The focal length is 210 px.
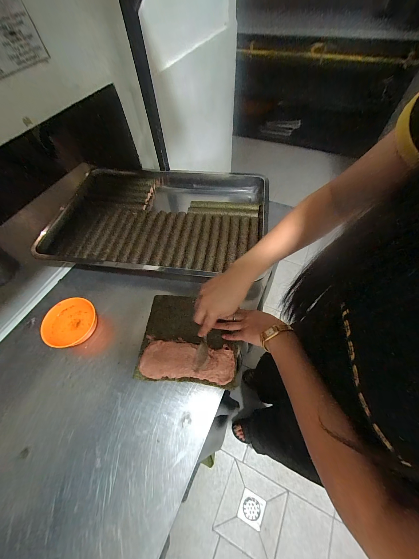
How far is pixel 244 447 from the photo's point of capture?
0.997 m

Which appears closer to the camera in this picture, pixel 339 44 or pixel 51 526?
pixel 51 526

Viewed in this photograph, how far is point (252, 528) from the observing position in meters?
0.858

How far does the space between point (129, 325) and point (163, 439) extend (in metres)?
0.228

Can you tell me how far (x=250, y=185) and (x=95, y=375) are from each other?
65.0 cm

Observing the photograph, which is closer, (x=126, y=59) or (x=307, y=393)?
(x=307, y=393)

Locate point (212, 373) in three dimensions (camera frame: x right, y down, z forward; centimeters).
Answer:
(0.5, 18.0, 40.3)

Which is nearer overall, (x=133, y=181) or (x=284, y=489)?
(x=133, y=181)

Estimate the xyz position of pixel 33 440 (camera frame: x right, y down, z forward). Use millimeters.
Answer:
(-307, 280, 365)

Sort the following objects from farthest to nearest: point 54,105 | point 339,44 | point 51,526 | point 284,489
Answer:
point 339,44 → point 284,489 → point 54,105 → point 51,526

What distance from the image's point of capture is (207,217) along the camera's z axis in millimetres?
602

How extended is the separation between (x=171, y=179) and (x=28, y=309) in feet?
1.793

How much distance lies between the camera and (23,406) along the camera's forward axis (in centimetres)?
38.9

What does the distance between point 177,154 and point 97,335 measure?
1237mm

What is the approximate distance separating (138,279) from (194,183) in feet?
1.217

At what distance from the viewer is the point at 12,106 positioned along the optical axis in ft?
1.272

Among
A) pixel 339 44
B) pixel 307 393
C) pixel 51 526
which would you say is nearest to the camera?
pixel 307 393

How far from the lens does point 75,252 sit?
1.832 ft

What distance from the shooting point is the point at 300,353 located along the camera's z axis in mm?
298

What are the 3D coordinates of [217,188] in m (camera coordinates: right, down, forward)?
(0.027, -0.297, 0.688)

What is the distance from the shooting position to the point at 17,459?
351 mm

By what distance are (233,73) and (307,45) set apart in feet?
3.467

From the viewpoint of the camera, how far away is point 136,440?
0.359 metres
